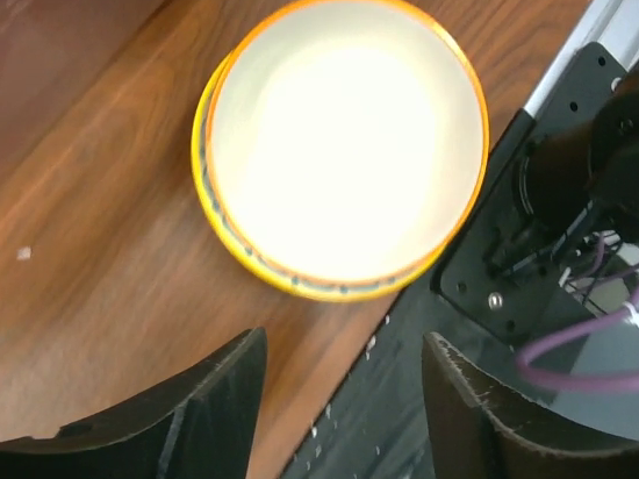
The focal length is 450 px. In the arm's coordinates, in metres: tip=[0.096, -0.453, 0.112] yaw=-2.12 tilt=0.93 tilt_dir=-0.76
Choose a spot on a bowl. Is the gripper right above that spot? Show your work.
Bowl: at (340, 130)
Where the gripper would land: (299, 323)
Error right in the image ≈ 0.006 m
Error up in the image ≈ 0.082 m
Image right, in the arm's axes = (cos(yaw), sin(yaw)) = (cos(-2.12), sin(-2.12)) = (-0.522, -0.853)
Image up, in the arm's axes = (-sin(yaw), cos(yaw)) = (0.853, -0.522)
Move = error right · image right + error up · image up = 0.006 · (-0.522, -0.853) + 0.082 · (0.853, -0.522) = (0.067, -0.048) m
Goal = tip + move = (0.096, -0.453) + (0.067, -0.048) = (0.163, -0.501) m
Length of the move = √(0.067² + (-0.048)²) = 0.082 m
Lined up (within 0.02 m)? 0.082 ≥ 0.02, so no
